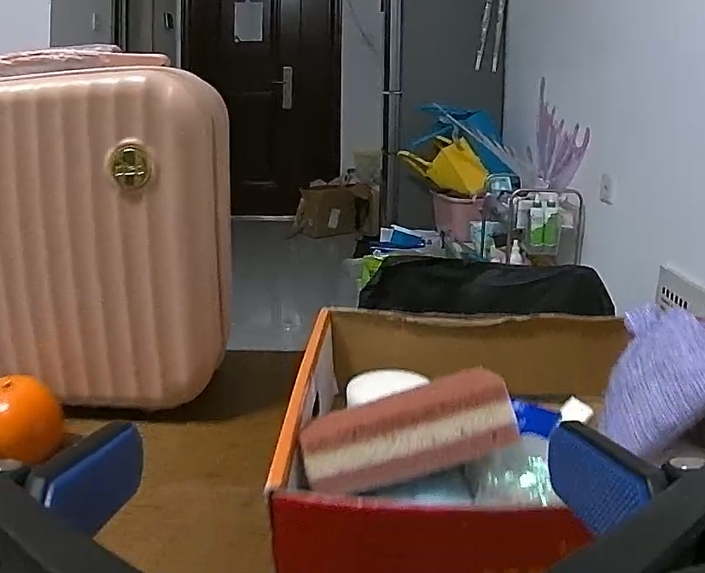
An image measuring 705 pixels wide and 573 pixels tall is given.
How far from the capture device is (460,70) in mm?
2824

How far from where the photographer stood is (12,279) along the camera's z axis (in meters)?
0.381

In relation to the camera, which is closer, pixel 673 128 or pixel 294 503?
pixel 294 503

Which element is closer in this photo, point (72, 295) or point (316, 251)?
point (72, 295)

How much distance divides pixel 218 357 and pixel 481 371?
208 mm

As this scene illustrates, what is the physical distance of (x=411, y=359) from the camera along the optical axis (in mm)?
457

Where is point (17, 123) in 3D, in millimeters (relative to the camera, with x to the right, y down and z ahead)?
(-210, -101, 352)

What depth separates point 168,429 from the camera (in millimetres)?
414

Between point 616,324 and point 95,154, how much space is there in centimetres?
37.4

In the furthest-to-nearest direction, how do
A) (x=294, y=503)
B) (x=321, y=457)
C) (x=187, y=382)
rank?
1. (x=187, y=382)
2. (x=321, y=457)
3. (x=294, y=503)

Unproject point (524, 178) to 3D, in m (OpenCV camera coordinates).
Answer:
(0.696, -0.436, 2.499)

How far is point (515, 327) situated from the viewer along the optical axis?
44.5 cm

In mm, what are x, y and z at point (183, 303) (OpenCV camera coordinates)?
(-107, 11, 396)

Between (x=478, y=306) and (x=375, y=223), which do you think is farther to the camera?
(x=375, y=223)

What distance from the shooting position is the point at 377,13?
4306mm

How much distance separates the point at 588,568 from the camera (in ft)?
0.225

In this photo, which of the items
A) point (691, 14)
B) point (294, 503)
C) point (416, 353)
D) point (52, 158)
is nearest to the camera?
point (294, 503)

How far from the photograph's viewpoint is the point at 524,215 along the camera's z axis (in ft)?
6.283

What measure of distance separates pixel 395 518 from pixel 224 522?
13.0cm

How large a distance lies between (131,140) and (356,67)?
4.348 m

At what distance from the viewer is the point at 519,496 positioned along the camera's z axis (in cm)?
27.7

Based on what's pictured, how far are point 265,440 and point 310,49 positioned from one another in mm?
4371

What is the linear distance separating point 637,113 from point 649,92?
3.20 inches
